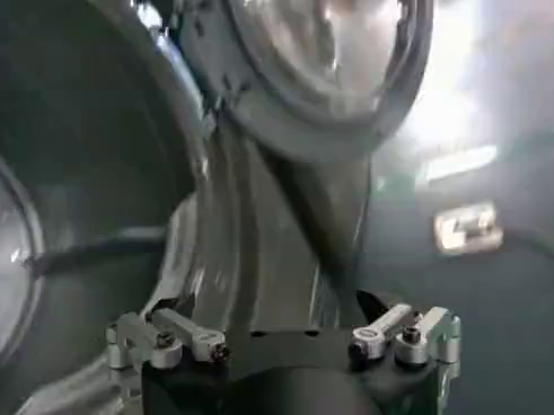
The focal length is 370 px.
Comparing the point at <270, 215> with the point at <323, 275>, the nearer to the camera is the point at <270, 215>.
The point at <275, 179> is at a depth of 62.7 cm.
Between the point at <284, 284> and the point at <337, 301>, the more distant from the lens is the point at <337, 301>.
